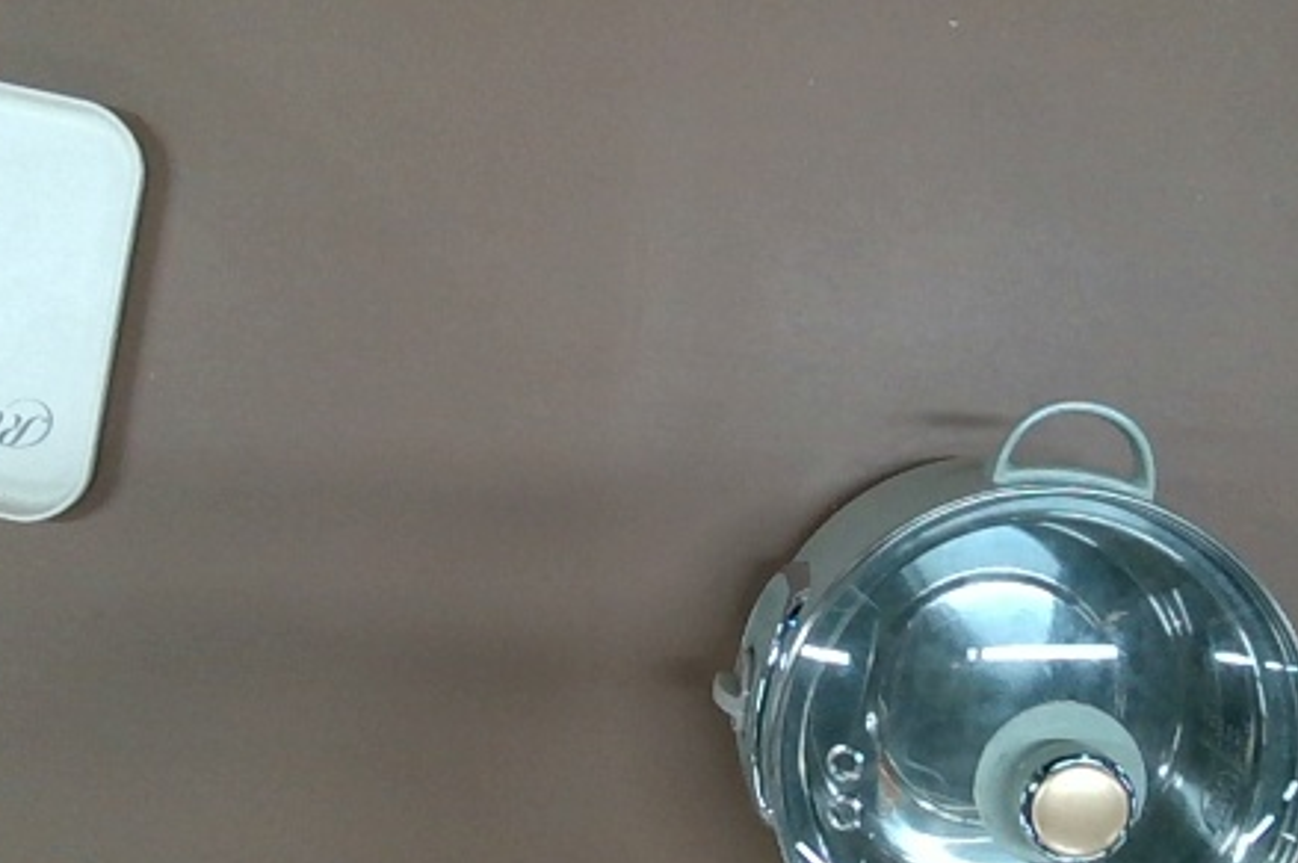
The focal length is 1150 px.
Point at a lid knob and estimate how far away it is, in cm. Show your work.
Location: (1077, 802)
Endpoints: (1044, 776), (1115, 847)
Span in the image = sqrt((1115 - 1044)^2 + (847 - 776)^2) = 100 px
Real span: about 3.9 cm
Distance = focal length * real span / span in the image = 1150 * 3.9 / 100 = 44.9 cm
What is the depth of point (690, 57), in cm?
59.0
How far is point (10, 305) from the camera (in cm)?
58.8
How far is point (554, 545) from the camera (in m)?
0.61
